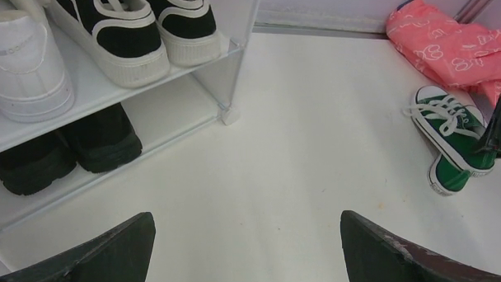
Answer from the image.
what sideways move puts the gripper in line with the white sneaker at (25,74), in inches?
left by 7.8

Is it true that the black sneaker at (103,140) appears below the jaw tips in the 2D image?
no

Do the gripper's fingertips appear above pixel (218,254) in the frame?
yes

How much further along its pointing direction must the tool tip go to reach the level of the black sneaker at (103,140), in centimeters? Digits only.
23.0

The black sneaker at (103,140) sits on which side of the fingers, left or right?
left

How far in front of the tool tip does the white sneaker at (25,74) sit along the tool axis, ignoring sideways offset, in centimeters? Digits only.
17.2

